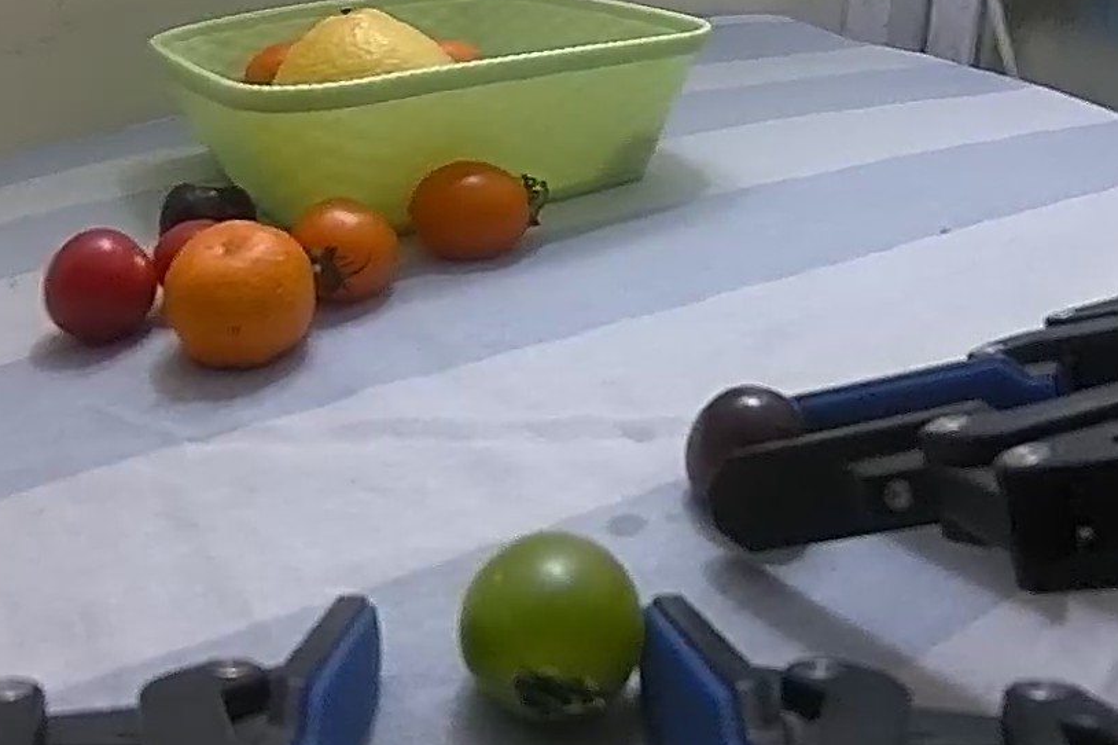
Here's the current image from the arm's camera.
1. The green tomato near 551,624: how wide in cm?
2.8 cm.
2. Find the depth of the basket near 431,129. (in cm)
29.8 cm.
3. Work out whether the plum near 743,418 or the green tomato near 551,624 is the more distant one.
The plum.
